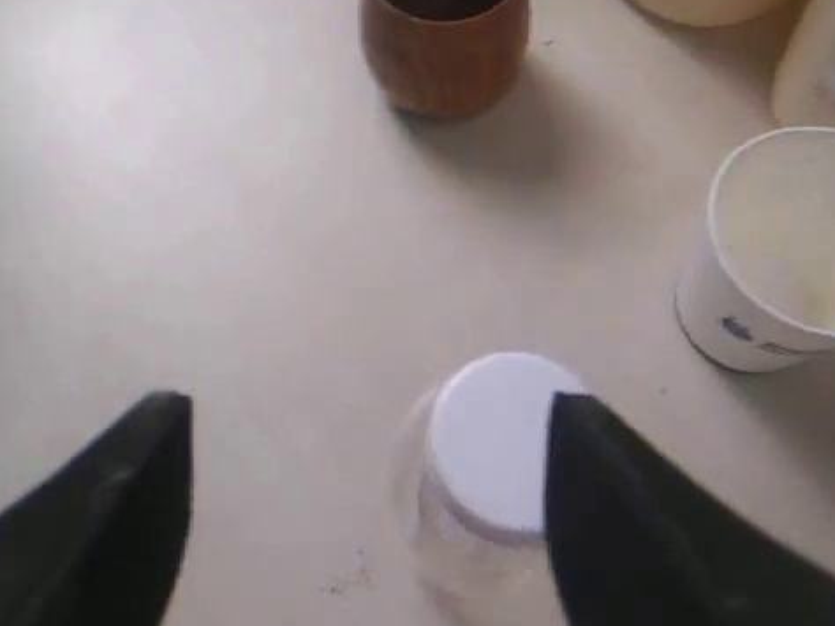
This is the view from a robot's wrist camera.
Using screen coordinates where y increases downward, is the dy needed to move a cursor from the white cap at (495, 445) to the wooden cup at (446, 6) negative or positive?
negative
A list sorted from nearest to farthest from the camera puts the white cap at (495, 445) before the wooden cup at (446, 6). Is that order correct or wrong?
correct
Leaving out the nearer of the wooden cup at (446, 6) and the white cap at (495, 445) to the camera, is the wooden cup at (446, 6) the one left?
yes
